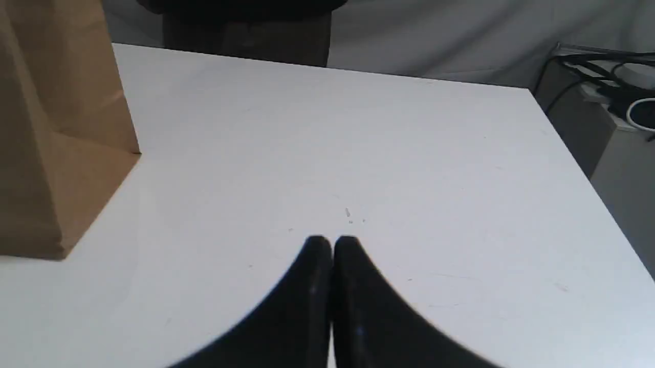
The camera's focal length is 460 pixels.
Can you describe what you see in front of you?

I see a mostly empty white table with a brown paper bag standing at its left side. My dark gripper fingers reach in from the bottom of the view. Behind the table are a dark object and a grey backdrop, and some black cables lie on a grey surface to the right.

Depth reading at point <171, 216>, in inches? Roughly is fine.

14 inches.

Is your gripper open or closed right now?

My gripper looks closed or very nearly closed.

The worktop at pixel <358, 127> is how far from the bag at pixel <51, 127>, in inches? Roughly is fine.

11 inches.

